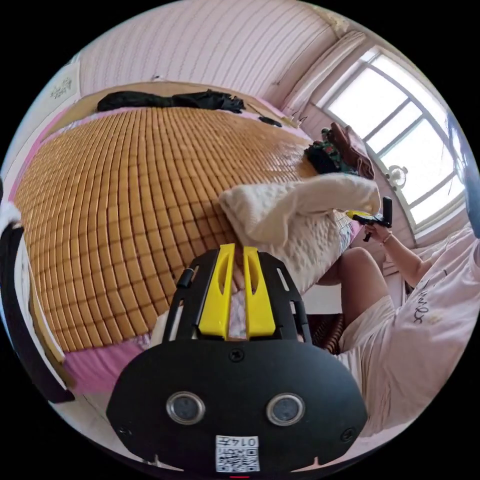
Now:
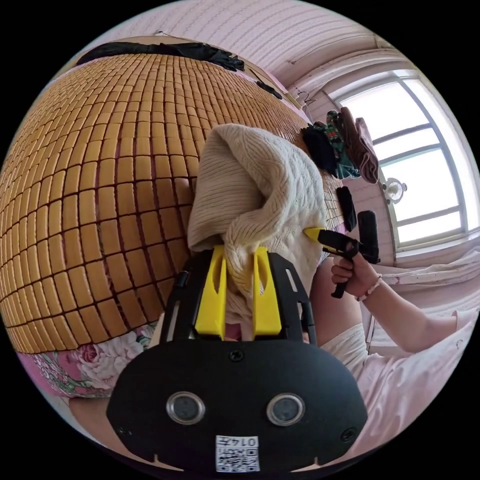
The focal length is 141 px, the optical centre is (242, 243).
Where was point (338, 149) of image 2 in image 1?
[337, 160]
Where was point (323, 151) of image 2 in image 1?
[326, 165]
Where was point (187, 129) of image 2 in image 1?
[244, 178]
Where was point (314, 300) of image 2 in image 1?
[344, 279]
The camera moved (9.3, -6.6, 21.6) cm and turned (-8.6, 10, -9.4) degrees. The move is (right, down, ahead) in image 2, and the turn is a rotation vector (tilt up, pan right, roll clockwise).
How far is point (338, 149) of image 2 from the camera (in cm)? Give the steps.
In image 1: (337, 160)
Lens distortion: too large to triangulate
Depth: about 62.4 cm
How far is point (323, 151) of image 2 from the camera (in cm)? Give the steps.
In image 1: (326, 165)
Lens distortion: too large to triangulate
Depth: about 65.2 cm
